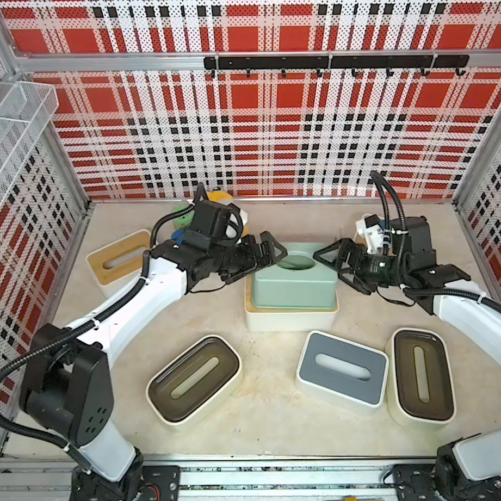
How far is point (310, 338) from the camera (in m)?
0.88
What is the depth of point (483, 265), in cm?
113.9
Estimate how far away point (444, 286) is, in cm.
60.1
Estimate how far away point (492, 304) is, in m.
0.56
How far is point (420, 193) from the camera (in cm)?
125.5
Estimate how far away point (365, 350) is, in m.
0.87
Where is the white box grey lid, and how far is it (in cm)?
(332, 370), 87.4 cm
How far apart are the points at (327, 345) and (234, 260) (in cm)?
31.8
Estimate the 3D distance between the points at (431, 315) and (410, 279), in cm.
6.4
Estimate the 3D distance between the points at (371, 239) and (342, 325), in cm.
27.6
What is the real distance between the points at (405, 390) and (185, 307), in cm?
53.2
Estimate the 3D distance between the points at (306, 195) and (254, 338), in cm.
53.3
